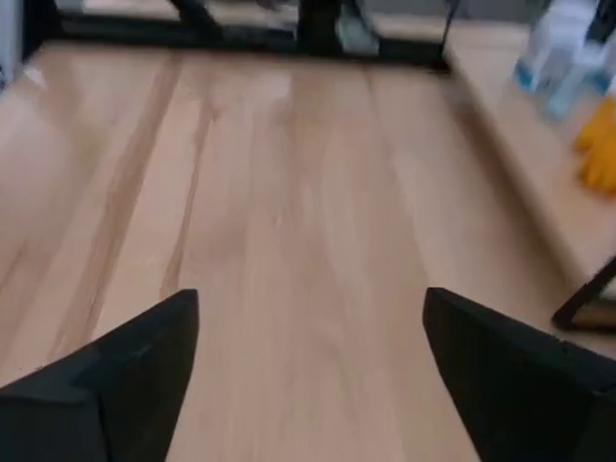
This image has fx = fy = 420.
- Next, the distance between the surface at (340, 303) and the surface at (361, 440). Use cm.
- 9.1 cm
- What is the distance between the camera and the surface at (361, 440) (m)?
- 0.234 m
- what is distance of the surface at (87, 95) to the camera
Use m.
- 0.439 m
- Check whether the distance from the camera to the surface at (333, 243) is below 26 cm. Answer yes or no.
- No
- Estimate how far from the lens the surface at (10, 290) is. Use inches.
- 10.3 in
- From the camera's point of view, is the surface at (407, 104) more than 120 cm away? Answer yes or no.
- No
